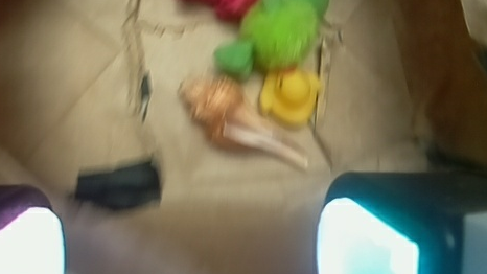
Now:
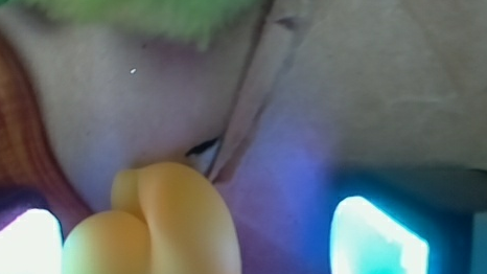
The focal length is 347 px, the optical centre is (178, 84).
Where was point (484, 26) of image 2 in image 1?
[384, 55]
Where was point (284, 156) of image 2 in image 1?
[335, 111]
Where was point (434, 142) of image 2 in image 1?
[381, 95]
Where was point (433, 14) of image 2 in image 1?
[366, 56]
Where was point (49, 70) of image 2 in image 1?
[254, 100]
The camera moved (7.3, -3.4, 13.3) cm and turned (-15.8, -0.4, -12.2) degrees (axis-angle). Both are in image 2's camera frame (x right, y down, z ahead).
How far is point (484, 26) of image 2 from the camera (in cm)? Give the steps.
In image 1: (384, 55)
Lens distortion: too large to triangulate
Estimated depth ≈ 6.1 cm
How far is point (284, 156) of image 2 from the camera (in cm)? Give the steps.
In image 1: (335, 111)
Lens distortion: small
Corrected for the turn = (335, 111) rotated by (15.8, 0.4, 12.2) degrees = (339, 49)
Shift in y = 49 - 156 = -107 px
Pixels from centre = 49 - 84 = -35 px
Depth = (focal length · move down - pixels from centre · move ahead) / shift = (347 · (-3.4) - (-35) · 13.3) / (-107) = (-1179.8 - (-465.5)) / (-107) = -714.3 / (-107) = 6.7 cm
